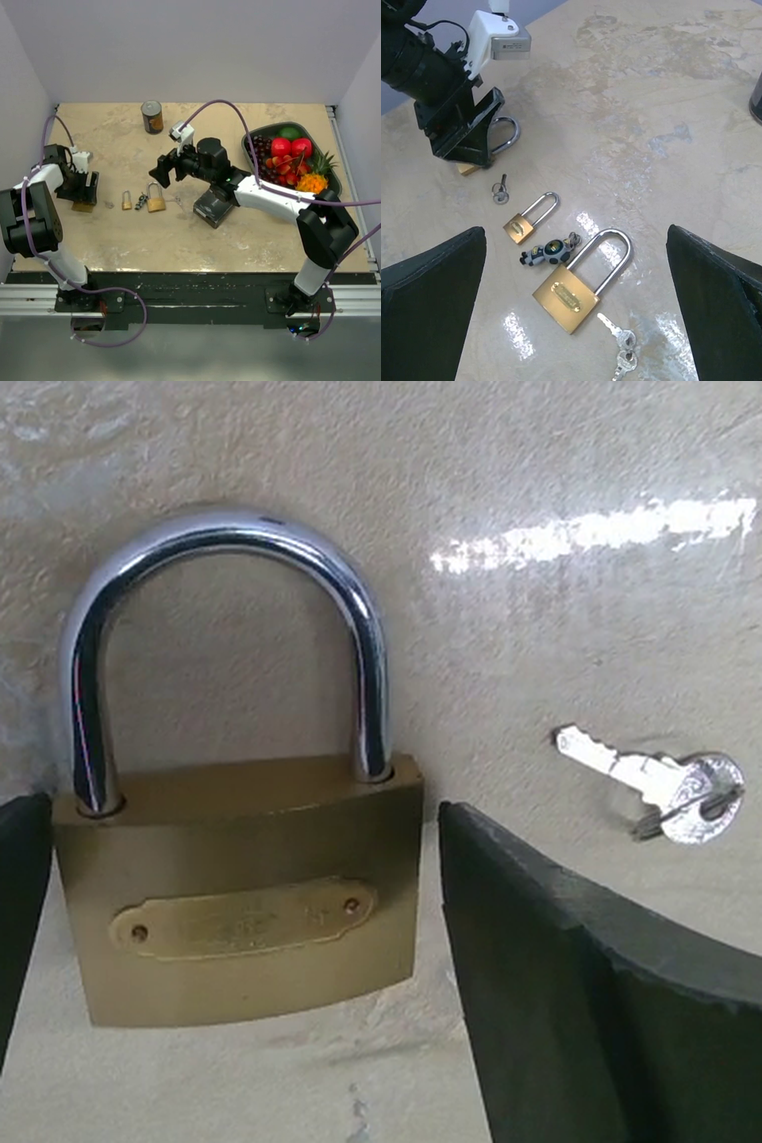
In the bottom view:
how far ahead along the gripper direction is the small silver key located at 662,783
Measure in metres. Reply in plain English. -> Projected onto the approach axis, the distance from the fingertips to the small silver key located at 662,783 comes to 0.009 metres.
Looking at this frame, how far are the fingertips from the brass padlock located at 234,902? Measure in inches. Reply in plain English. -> The distance from the fingertips to the brass padlock located at 234,902 is 0.7 inches.
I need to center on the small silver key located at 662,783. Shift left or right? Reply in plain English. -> From the hand's current position, the small silver key located at 662,783 is to the right.
